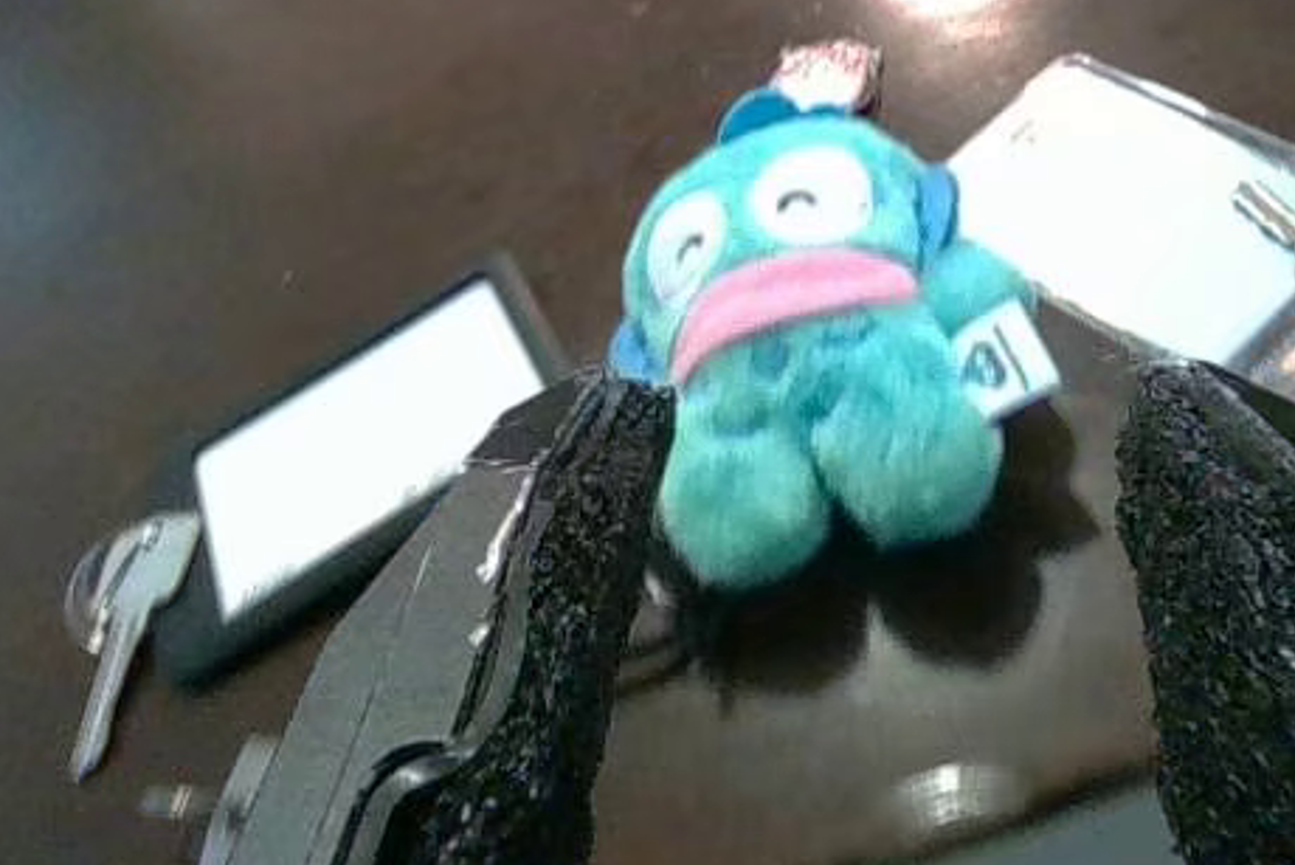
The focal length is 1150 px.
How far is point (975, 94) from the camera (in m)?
0.287
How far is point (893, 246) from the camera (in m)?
0.208
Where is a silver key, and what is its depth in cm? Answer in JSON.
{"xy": [150, 573], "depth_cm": 24.2}
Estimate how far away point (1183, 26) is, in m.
0.285
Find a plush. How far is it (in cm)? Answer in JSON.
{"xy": [800, 283], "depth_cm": 19.9}
